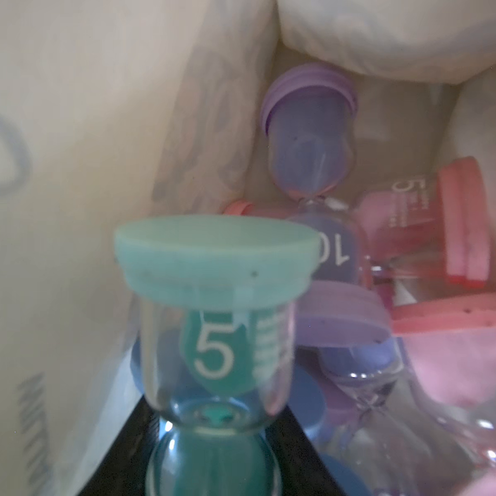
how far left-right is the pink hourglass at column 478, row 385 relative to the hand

Right by 8.6 cm

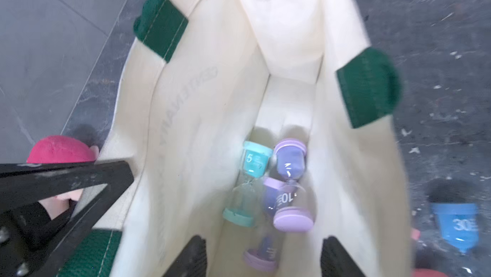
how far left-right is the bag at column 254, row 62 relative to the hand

Left by 2.1 cm

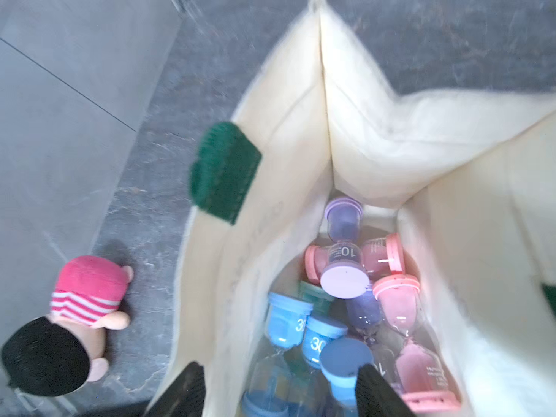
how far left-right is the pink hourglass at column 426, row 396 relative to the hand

Right by 10.2 cm

